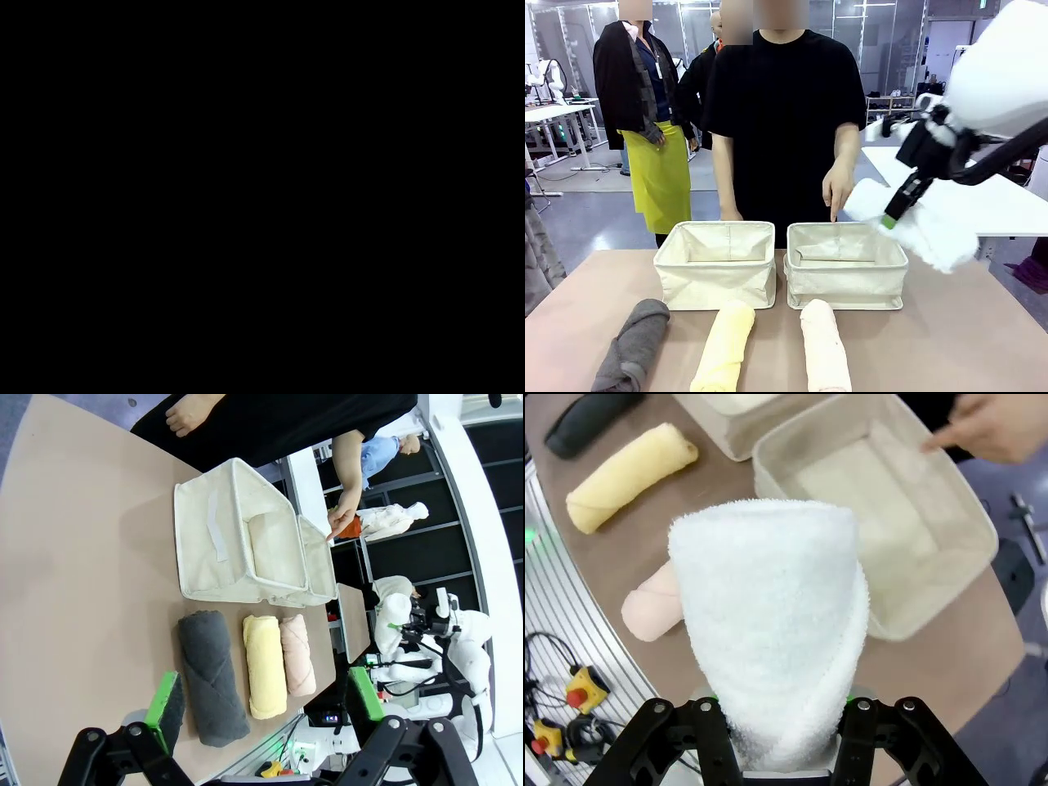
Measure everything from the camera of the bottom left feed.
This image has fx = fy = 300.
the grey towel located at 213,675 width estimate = 7.5 centimetres
